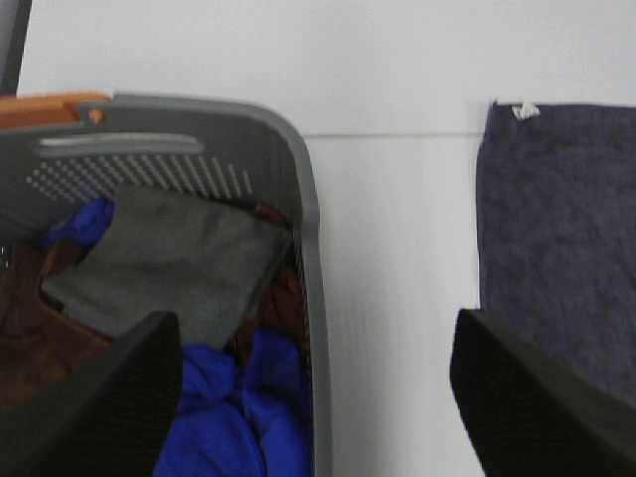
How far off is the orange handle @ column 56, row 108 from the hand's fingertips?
0.266 m
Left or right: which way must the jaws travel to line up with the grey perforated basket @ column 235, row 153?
left
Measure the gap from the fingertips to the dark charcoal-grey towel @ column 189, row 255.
0.307 m
